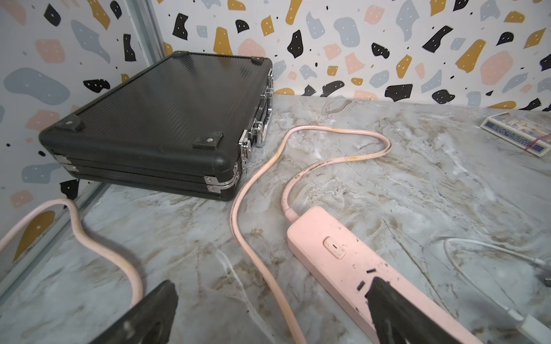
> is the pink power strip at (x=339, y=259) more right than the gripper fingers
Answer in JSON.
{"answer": true}
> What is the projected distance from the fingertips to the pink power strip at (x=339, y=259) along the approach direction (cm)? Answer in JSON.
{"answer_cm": 4.6}
